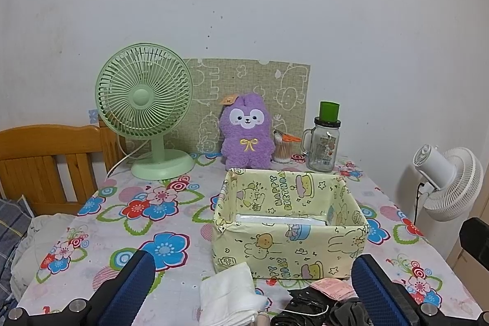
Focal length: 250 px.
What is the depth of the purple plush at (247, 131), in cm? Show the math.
Physical size ~ 12.6 cm
Opposite edges: (223, 134), (270, 130)
Size in pixels = sqrt((270 - 223)**2 + (134 - 130)**2) = 47 px
Distance = focal length * physical size / size in pixels = 250 * 12.6 / 47 = 67.0 cm
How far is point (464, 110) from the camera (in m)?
0.780
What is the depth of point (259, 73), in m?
0.678
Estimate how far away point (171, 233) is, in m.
0.412
